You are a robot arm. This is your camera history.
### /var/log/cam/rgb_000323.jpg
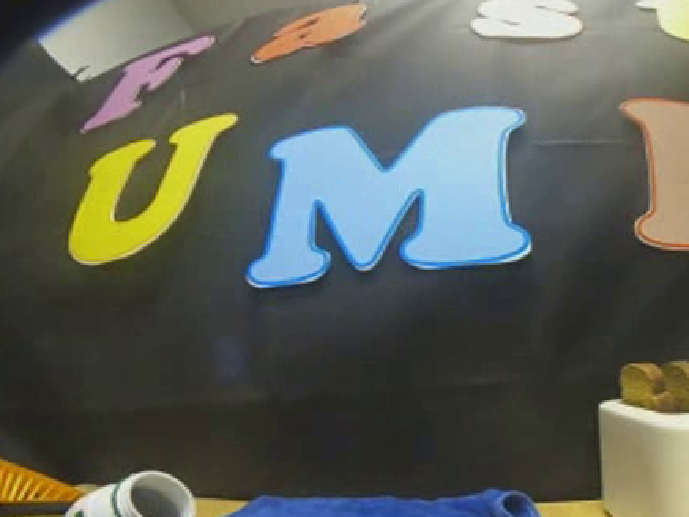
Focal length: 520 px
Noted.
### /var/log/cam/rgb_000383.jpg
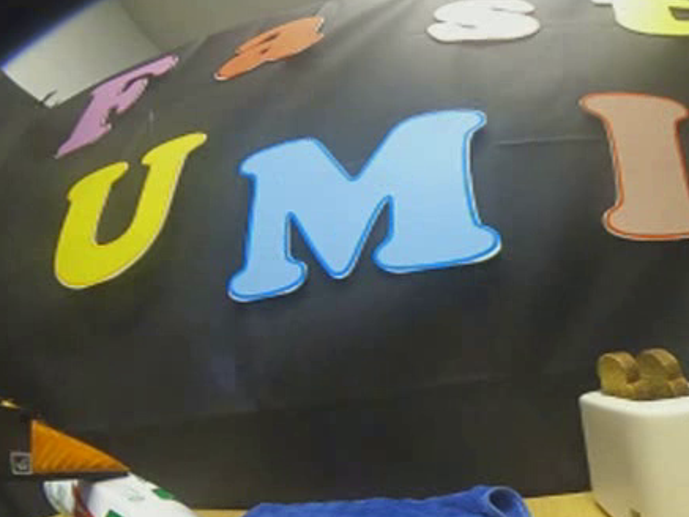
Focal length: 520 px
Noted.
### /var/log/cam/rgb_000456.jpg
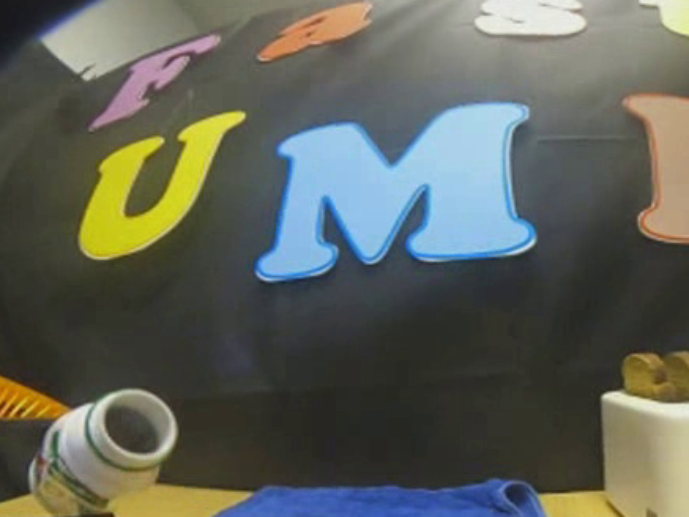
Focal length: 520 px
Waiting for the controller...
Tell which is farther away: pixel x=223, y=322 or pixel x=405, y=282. Pixel x=223, y=322 sits farther back.
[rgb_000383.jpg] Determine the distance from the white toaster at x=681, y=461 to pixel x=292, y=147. Best guess: 656 millimeters.
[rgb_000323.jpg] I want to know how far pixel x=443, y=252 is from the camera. Pixel x=443, y=252 sits about 615 millimeters away.
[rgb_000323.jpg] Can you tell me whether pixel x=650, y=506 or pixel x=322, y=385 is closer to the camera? Pixel x=650, y=506 is nearer.
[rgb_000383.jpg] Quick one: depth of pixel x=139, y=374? 765 millimeters or so.
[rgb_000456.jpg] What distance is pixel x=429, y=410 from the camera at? Approximately 603 millimeters.
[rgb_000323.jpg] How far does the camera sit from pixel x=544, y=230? About 581 millimeters.
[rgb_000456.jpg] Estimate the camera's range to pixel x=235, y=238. It's about 751 millimeters away.
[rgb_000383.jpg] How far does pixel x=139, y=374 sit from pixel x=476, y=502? approx 564 millimeters
